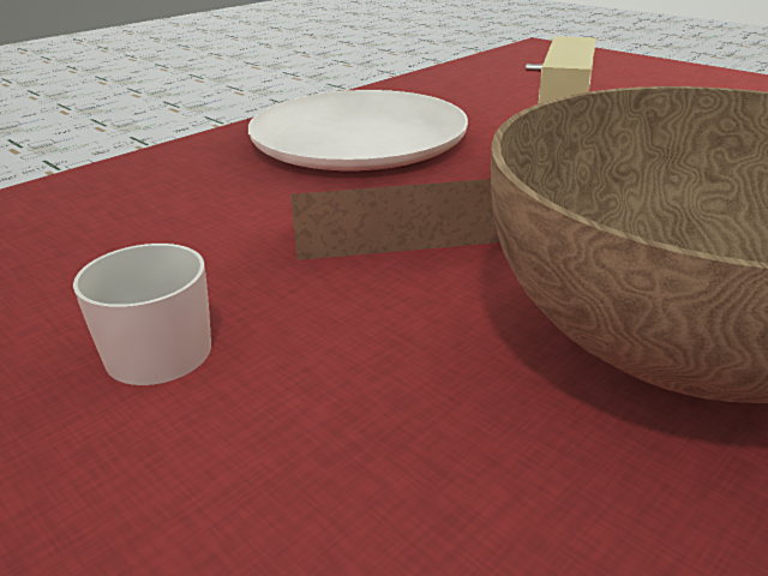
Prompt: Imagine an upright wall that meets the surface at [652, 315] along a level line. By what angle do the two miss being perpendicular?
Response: 82°

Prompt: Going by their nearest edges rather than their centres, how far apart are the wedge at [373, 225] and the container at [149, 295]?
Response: 6.4 cm

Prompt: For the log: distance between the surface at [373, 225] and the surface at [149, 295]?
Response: 10.9 cm

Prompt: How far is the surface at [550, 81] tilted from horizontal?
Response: 90°

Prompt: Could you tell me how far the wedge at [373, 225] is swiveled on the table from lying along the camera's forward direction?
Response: 83°

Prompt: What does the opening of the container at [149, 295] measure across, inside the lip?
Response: 4.4 cm

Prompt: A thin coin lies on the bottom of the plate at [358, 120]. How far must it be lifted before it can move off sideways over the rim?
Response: 1.3 cm

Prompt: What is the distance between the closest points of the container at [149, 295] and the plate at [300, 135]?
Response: 15.7 cm

